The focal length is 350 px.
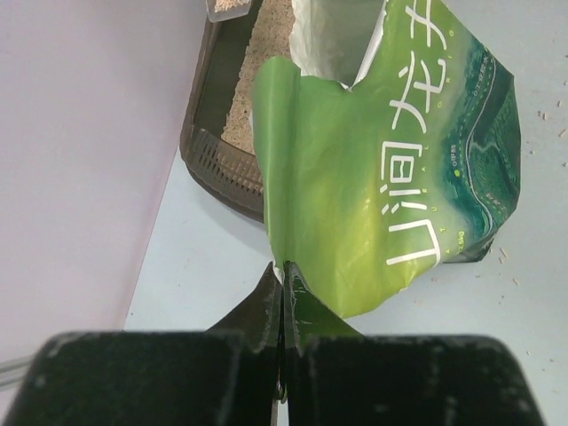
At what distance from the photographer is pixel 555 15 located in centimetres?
31.3

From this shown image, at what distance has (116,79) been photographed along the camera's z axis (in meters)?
0.51

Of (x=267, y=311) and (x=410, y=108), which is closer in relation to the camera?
(x=267, y=311)

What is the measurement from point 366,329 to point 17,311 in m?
0.53

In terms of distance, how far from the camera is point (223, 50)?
1.570 feet

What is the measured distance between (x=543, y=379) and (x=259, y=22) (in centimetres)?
54.0

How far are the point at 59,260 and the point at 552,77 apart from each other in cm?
68.1

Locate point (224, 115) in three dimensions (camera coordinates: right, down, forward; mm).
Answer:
(-95, -151, 521)

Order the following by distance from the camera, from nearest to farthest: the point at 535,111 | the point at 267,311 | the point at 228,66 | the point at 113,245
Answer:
the point at 267,311 → the point at 535,111 → the point at 228,66 → the point at 113,245

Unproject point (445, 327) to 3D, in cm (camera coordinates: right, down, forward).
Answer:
(16.4, 11.5, 35.6)

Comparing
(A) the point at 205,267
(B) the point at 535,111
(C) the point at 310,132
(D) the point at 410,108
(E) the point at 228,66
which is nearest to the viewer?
(C) the point at 310,132

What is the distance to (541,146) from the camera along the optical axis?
316 millimetres

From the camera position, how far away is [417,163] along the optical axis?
0.21m

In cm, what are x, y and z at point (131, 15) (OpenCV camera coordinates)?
(-22.0, -28.4, 48.6)

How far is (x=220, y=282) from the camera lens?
1.790 feet

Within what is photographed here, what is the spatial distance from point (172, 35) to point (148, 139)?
0.17 metres

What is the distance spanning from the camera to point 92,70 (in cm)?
47.7

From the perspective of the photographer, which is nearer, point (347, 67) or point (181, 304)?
point (347, 67)

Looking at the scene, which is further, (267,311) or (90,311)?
(90,311)

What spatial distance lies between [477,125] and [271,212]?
0.18 metres

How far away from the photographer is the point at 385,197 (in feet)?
0.65

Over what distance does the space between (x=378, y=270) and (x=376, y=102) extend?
9.2cm

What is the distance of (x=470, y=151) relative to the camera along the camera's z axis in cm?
23.8
